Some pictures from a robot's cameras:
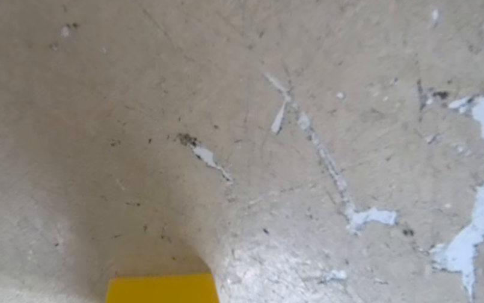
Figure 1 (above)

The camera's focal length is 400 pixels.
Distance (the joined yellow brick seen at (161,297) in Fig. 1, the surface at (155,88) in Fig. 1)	5 cm
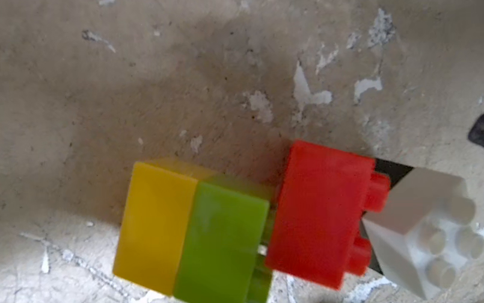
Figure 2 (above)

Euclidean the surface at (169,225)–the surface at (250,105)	6 cm
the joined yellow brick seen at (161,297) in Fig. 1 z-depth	11 cm
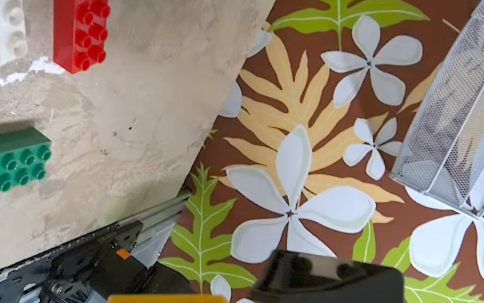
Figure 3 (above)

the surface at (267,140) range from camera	77 cm
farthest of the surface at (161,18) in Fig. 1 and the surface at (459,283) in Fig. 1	The surface at (459,283) in Fig. 1
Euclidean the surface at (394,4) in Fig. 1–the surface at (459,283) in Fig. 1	9 cm
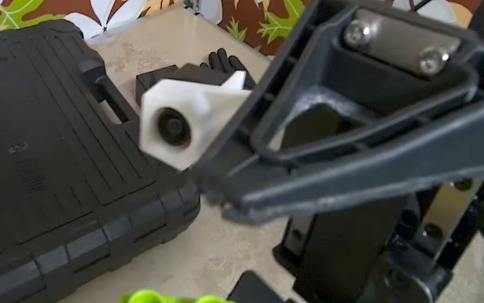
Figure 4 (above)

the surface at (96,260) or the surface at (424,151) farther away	The surface at (96,260)
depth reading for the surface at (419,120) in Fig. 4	9 cm
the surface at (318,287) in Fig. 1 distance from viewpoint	13 cm
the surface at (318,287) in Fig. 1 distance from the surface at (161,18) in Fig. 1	9 cm
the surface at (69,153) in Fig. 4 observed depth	42 cm
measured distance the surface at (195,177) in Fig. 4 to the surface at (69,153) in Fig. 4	38 cm
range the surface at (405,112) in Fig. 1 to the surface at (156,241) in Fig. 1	8 cm
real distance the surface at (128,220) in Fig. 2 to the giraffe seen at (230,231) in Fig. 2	3 cm
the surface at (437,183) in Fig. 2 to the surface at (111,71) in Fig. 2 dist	12 cm
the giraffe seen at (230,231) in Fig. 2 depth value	11 cm
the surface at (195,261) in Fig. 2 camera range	11 cm
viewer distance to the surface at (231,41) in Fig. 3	59 cm
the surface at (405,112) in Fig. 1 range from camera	12 cm
